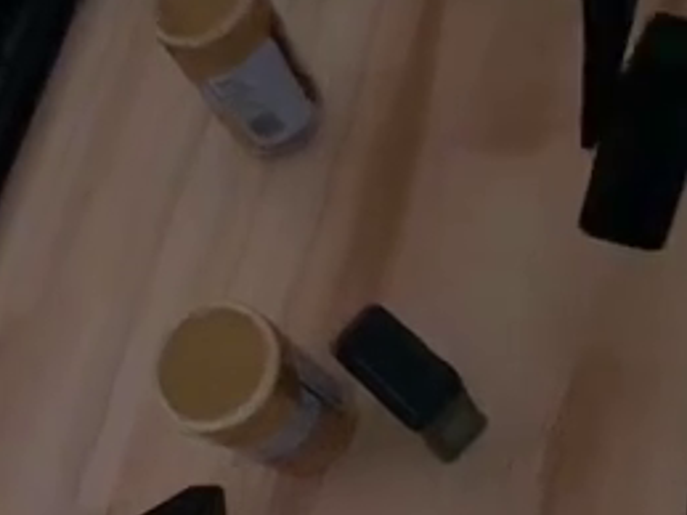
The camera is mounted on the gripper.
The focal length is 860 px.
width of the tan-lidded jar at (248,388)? The tan-lidded jar at (248,388): about 52 mm.
